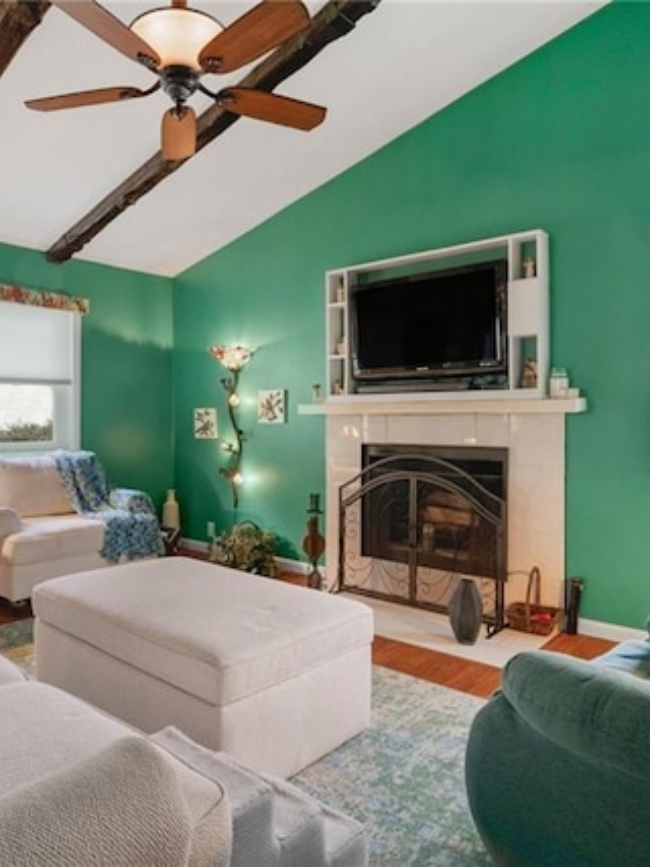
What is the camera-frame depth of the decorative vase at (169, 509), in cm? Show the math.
Edges: (170, 488), (171, 529)
True size across the line of sight: about 36.4 cm
Size in pixels = sqrt((171 - 170)^2 + (529 - 488)^2) = 41 px
Focal length: about 610 px
Depth = focal length * true size / size in pixels = 610 * 36.4 / 41 = 541.6 cm
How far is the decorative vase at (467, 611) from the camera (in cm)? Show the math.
Edges: (466, 578), (466, 645)
True size across the line of sight: about 34.8 cm
Size in pixels = 645 - 578 = 67 px
Depth = focal length * true size / size in pixels = 610 * 34.8 / 67 = 316.8 cm
